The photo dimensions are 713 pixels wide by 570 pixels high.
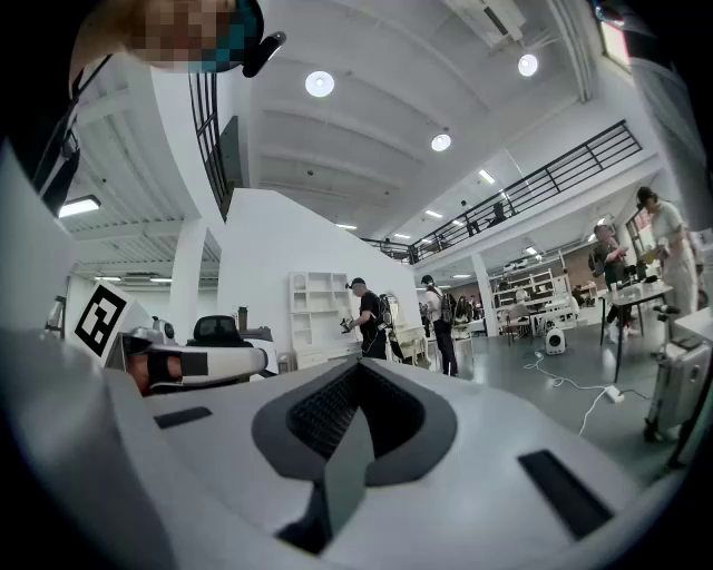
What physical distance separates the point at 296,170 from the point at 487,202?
6648mm

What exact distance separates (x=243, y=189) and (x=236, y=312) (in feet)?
9.355

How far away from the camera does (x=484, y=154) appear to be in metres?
3.835

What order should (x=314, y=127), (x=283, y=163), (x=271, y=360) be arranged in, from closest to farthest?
(x=271, y=360)
(x=314, y=127)
(x=283, y=163)

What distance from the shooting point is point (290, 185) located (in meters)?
6.140

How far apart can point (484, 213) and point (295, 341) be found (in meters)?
6.367

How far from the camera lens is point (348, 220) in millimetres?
9183

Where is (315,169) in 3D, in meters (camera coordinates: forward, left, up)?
(5.670, 1.695, 4.215)

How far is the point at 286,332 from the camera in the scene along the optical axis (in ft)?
8.131

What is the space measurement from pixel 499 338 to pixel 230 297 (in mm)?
6026

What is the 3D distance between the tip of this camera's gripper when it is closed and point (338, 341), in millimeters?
2882

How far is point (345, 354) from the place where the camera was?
93.96 inches

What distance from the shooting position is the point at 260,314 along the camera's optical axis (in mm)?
2399

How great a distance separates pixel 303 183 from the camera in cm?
618.7

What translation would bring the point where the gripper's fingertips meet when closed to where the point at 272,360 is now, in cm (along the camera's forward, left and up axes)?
(128.3, 81.9, -71.0)

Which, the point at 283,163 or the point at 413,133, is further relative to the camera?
the point at 283,163

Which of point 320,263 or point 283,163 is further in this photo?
point 283,163

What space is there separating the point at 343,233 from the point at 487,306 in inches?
168.67

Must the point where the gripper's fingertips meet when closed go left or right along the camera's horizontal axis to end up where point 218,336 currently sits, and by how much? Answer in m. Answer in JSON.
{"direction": "left", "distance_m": 0.989}

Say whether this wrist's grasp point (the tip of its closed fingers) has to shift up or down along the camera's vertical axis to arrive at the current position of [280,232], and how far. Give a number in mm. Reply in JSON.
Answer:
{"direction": "up", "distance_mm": 951}

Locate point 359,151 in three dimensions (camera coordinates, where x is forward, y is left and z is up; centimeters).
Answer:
(516.6, 2.7, 456.8)

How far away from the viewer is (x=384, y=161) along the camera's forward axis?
567.1 cm

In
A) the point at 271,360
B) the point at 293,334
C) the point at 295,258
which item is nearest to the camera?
the point at 271,360

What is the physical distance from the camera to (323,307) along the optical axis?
112.80 inches

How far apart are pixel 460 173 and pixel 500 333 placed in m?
5.361

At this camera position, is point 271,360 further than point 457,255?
No

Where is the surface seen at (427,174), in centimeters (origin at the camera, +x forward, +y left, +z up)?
(581.3, -268.6, 421.2)
